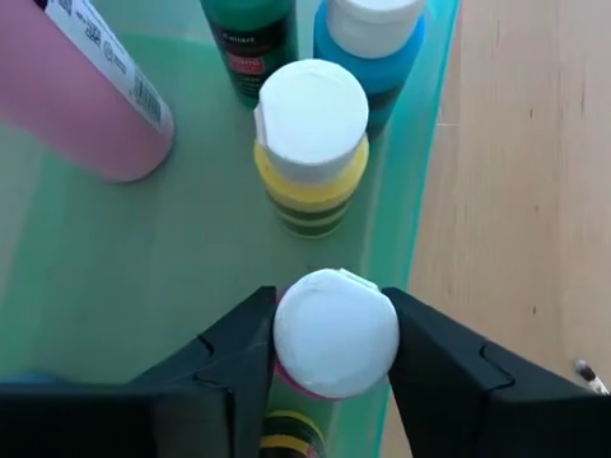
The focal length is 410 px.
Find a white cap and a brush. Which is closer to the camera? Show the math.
White cap: at (334, 318), depth ≈ 8.7 cm
Brush: at (583, 369), depth ≈ 17.7 cm
Depths: 8.7 < 17.7
Answer: white cap
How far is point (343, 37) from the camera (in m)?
0.12
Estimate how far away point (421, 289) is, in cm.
18.7
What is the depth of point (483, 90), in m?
0.20
